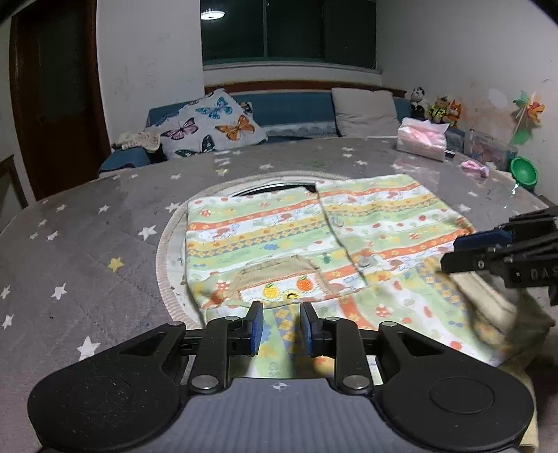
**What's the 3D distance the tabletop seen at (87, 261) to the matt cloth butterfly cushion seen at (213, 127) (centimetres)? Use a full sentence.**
The segment joining the tabletop seen at (87, 261) and the matt cloth butterfly cushion seen at (213, 127) has a length of 133.9 cm.

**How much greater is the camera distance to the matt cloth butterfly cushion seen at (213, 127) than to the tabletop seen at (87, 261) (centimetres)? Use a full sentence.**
Measured from the camera, the matt cloth butterfly cushion seen at (213, 127) sits behind the tabletop seen at (87, 261) by 112.7 cm.

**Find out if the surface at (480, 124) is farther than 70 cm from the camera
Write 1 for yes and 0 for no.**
1

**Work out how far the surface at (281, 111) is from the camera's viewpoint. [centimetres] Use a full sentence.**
The z-distance from the camera to the surface at (281, 111) is 173.6 cm.

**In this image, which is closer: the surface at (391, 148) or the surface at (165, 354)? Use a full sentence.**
The nearer to the camera, of the surface at (391, 148) and the surface at (165, 354), is the surface at (165, 354).

